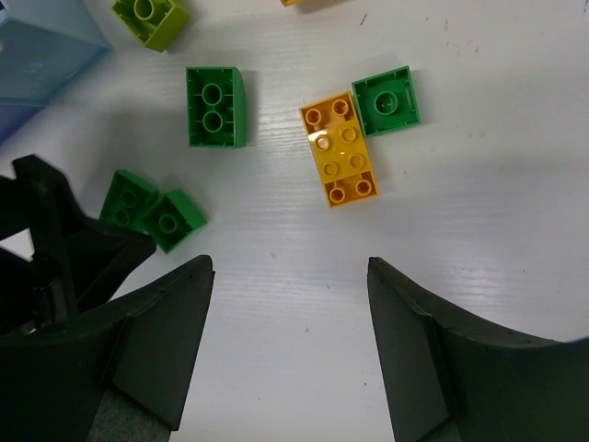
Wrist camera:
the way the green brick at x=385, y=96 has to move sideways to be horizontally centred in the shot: left.
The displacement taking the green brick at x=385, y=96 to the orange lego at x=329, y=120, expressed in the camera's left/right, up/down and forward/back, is 3.1 centimetres to the left, 1.2 centimetres down and 0.8 centimetres forward.
